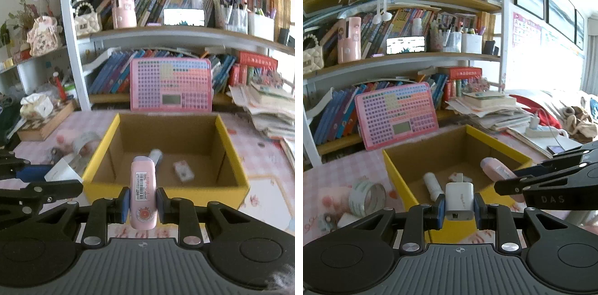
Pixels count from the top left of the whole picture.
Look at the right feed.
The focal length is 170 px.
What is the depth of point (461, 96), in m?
0.866
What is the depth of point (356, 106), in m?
0.517
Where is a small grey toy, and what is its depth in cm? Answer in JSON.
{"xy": [325, 223], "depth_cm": 23.3}
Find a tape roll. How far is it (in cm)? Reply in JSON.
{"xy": [367, 198], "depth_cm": 29.3}
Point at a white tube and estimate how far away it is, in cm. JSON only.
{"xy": [433, 184], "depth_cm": 38.2}
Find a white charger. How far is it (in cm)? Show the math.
Position in the image: (460, 196)
Edge pixels: (445, 197), (473, 197)
Size in the image = 473 - 445 = 28 px
Physical size ≈ 2.3 cm
Depth = focal length * physical size / size in the image = 170 * 2.3 / 28 = 14.0 cm
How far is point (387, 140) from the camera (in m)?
0.598
